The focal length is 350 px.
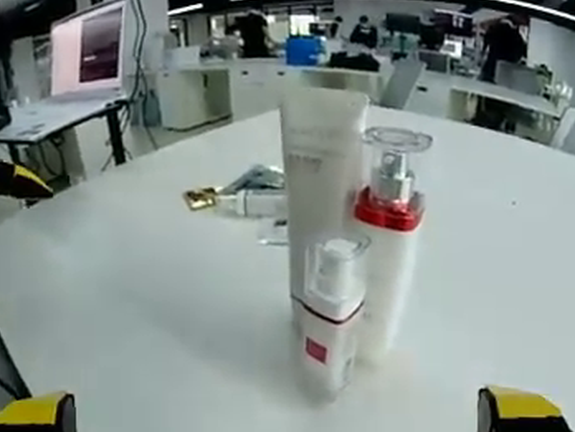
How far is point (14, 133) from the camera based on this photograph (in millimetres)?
565

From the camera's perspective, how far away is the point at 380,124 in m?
0.905

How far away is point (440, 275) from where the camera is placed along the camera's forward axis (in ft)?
1.106

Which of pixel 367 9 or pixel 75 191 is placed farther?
pixel 367 9

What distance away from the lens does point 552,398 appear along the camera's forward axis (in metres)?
0.190

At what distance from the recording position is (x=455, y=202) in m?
0.484

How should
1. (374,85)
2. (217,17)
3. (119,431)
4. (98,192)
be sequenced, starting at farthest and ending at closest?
(217,17) → (374,85) → (98,192) → (119,431)

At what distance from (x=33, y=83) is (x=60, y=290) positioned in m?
5.430

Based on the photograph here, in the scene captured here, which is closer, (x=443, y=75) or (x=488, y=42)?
(x=443, y=75)

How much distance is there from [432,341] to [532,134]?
3.416 metres

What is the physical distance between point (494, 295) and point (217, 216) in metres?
0.351

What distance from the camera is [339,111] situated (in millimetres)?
192

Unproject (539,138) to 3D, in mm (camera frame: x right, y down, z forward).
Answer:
(2398, -788, 2649)

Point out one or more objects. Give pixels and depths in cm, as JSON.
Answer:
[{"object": "small white spray bottle", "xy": [324, 312], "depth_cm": 18.0}, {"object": "red collar", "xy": [389, 212], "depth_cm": 18.7}, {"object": "tall white tube", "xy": [323, 186], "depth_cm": 21.3}]

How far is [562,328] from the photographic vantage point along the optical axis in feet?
0.824

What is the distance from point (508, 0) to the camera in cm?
428.0

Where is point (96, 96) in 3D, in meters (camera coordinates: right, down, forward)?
(-0.447, -0.292, 0.709)

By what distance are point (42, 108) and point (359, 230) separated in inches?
36.89
